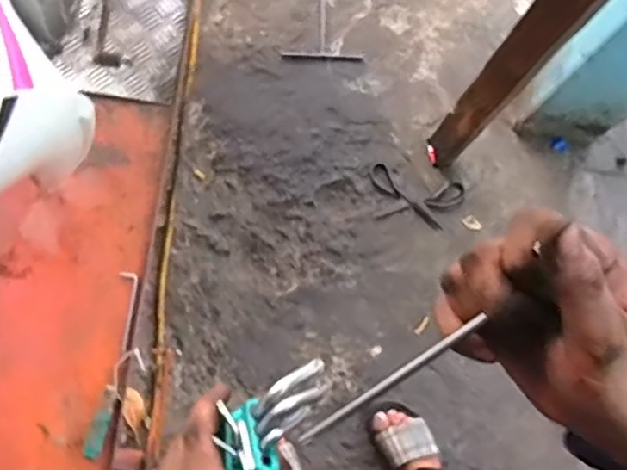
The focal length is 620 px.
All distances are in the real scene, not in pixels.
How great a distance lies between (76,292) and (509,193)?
98.9 centimetres

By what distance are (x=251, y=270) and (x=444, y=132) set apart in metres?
0.542

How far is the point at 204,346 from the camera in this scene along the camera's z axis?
133.6cm

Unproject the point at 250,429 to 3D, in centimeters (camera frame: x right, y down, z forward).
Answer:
(-3.9, 11.4, 36.2)

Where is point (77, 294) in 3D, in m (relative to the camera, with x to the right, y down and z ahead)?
(-0.373, 0.095, 0.936)

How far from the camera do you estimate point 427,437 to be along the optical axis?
1.296m

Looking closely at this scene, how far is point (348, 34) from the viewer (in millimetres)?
1476

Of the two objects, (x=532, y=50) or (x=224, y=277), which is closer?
(x=532, y=50)

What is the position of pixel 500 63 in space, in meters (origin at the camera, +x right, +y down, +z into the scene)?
(0.307, -0.287, 1.073)

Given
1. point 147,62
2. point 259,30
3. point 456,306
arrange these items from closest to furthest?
point 456,306, point 147,62, point 259,30

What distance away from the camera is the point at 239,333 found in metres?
1.340

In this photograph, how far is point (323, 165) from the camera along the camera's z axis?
143.6 cm

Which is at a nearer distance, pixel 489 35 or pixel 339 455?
pixel 339 455

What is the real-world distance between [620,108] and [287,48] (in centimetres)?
73.8

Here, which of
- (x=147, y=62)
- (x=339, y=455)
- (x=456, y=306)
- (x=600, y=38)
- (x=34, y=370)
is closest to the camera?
(x=456, y=306)

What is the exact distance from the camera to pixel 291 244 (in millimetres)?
1408

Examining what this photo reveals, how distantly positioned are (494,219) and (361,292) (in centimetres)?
34.7

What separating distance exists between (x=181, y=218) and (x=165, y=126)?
1.367 ft

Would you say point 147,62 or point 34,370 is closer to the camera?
point 34,370

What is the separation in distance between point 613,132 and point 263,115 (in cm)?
81.2

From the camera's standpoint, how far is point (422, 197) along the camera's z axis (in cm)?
143.9

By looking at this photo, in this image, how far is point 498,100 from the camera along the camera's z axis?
3.734 ft

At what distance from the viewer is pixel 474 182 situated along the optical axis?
1.460m
